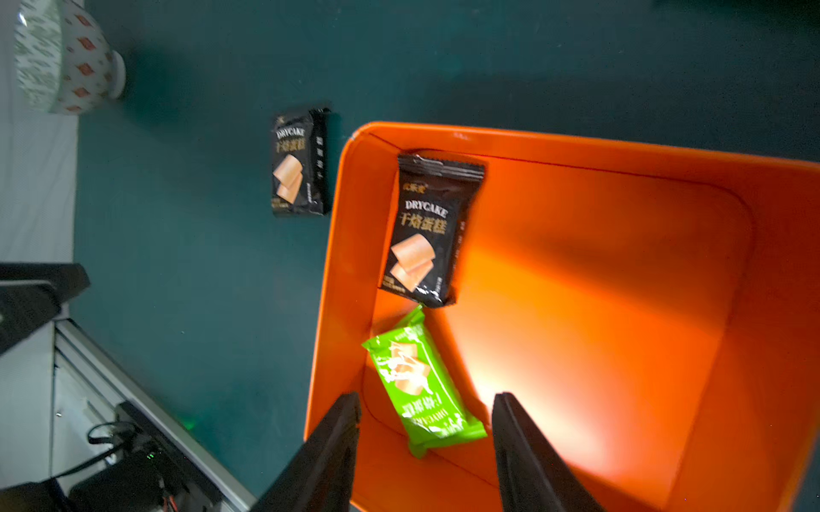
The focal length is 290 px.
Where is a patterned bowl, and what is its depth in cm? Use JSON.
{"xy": [72, 39], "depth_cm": 26.8}
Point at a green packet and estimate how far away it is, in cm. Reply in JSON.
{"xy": [440, 423], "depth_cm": 17.5}
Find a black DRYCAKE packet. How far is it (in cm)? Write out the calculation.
Pixel: (300, 129)
Opposite edges: (272, 161), (325, 161)
Apparent span = 325 - 272 = 53 px
True span: about 4.2 cm
Depth = focal length * true span / apparent span = 290 * 4.2 / 53 = 23.0 cm
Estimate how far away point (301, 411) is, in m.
0.243
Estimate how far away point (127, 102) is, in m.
0.334
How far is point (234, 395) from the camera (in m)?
0.278
